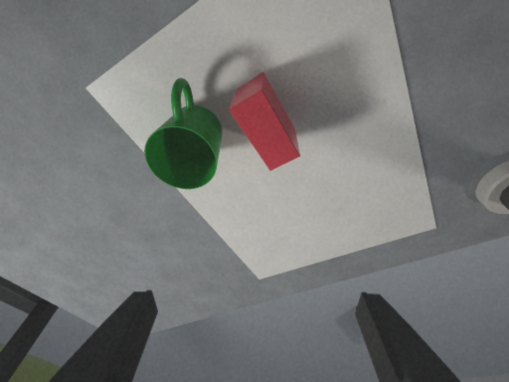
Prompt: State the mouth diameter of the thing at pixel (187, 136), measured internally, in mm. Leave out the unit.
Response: 79

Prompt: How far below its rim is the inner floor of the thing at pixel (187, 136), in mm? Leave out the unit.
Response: 78

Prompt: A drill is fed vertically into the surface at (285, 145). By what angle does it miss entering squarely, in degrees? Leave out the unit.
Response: 1

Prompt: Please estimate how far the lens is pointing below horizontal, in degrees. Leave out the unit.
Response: 53

